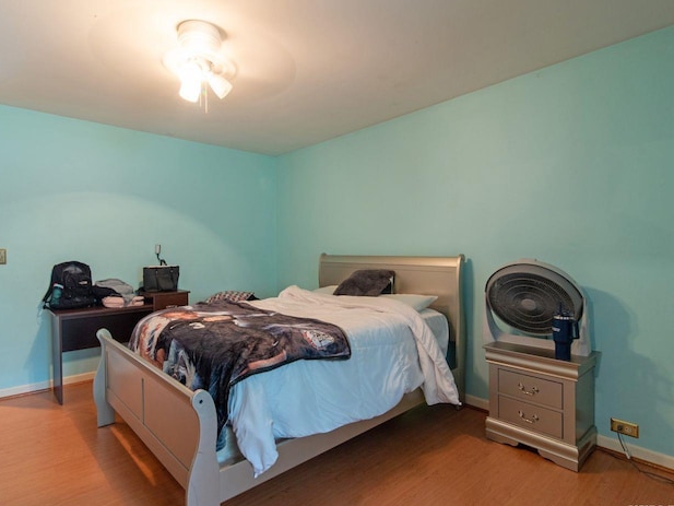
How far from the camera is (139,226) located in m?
3.85

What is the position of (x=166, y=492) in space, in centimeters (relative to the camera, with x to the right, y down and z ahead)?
(-87, 122, 192)

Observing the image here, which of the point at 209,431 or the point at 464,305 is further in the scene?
the point at 464,305

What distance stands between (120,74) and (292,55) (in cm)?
123

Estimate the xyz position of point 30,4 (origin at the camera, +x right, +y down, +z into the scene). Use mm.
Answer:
(-1521, -1229, 1855)

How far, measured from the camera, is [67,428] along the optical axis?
2.61 metres

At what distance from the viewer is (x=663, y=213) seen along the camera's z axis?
2152 mm

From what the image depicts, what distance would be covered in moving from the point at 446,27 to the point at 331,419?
2193mm

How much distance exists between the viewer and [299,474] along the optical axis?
6.86ft

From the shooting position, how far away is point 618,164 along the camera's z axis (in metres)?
2.30

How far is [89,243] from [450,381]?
3.41 m

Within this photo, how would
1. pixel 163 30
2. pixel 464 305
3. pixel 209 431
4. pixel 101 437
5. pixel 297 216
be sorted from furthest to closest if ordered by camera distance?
pixel 297 216 > pixel 464 305 > pixel 101 437 > pixel 163 30 > pixel 209 431

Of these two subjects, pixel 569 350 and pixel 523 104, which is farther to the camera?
pixel 523 104

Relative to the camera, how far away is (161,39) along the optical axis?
2171mm

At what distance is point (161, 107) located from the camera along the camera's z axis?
321 cm

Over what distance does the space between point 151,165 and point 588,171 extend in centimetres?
387

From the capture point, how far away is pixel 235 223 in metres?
4.59

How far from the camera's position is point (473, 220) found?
9.82 feet

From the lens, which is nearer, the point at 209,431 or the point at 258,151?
the point at 209,431

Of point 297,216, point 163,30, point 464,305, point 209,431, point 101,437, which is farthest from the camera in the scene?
point 297,216

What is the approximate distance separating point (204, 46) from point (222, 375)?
1.77 metres

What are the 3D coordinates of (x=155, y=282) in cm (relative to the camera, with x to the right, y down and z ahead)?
(-180, 29, 372)

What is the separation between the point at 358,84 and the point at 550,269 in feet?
6.00
